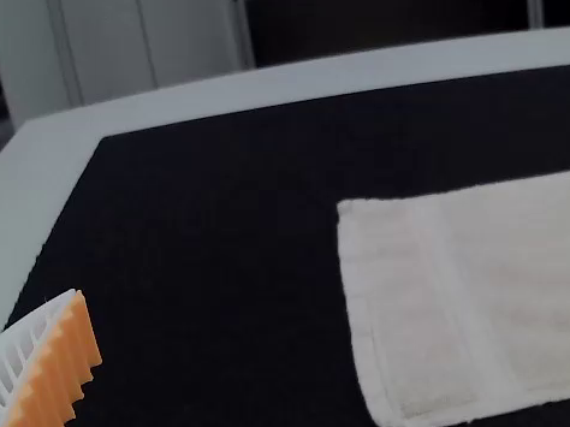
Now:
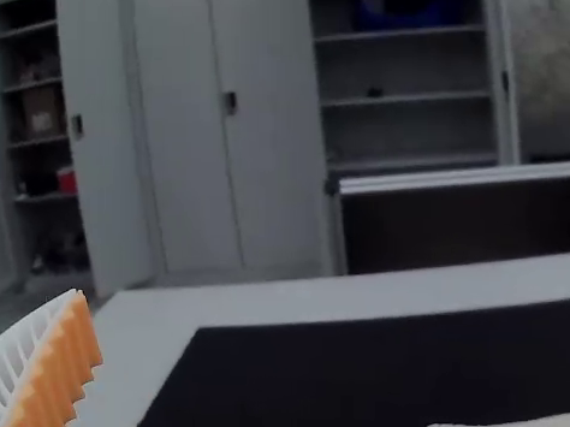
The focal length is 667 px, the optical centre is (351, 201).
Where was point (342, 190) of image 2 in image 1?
out of view
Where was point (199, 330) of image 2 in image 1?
[103, 138]
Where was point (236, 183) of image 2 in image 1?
[145, 7]
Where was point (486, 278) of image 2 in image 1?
[395, 59]
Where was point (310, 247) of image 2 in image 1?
[223, 60]
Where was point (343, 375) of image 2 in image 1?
[248, 161]
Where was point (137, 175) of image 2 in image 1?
[48, 15]
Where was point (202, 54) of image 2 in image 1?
out of view
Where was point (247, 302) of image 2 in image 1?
[151, 106]
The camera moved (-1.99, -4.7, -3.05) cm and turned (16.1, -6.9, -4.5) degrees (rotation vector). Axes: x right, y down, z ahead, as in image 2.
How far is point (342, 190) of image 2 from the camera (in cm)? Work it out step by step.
Same point in image 1: out of view, so can't triangulate
Depth ≈ 170.4 cm
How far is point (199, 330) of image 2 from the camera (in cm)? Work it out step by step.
Same point in image 1: (103, 138)
Lens distortion: too large to triangulate
Depth ≈ 90.5 cm
